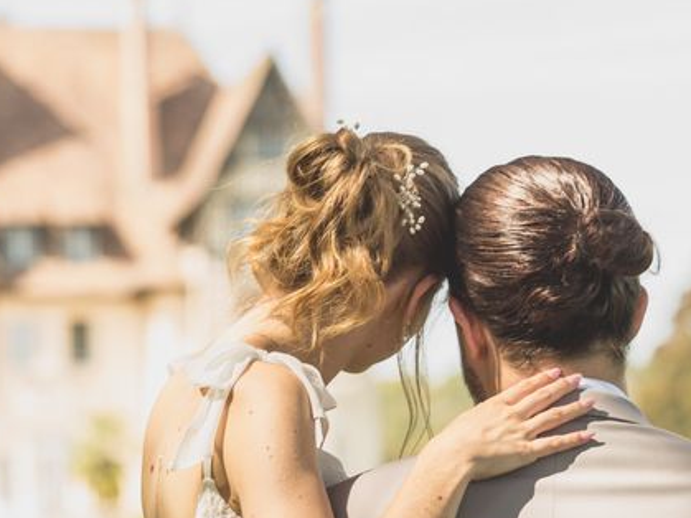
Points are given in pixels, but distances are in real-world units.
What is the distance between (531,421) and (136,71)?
40395 millimetres

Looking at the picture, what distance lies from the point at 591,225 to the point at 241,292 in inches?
36.9

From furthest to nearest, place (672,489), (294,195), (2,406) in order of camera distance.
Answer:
(2,406) > (294,195) > (672,489)

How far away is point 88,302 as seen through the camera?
40.4 meters

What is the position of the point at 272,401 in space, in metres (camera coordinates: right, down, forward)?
(-0.11, 0.21, 2.66)

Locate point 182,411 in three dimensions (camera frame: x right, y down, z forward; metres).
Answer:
(-0.27, 0.26, 3.00)

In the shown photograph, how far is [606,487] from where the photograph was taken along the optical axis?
91.3 inches

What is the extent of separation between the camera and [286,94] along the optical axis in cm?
3970

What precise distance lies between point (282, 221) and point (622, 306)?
0.65 meters

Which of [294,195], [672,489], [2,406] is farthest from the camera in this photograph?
[2,406]

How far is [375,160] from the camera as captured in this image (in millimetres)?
2950

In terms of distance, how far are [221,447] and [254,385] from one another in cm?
15

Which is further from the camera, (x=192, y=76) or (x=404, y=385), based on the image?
(x=192, y=76)

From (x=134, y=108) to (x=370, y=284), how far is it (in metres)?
39.9

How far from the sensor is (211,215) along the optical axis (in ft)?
132

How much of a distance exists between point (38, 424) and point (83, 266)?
371 cm

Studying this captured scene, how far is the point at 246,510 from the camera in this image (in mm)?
2585

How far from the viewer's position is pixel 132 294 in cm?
4062

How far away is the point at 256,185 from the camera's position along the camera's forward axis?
133 feet

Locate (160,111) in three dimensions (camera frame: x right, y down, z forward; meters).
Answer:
(-4.46, -3.56, 43.28)

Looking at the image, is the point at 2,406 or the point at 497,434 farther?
the point at 2,406

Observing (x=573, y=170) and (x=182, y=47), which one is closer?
(x=573, y=170)

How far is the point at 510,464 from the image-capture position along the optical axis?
2392 millimetres
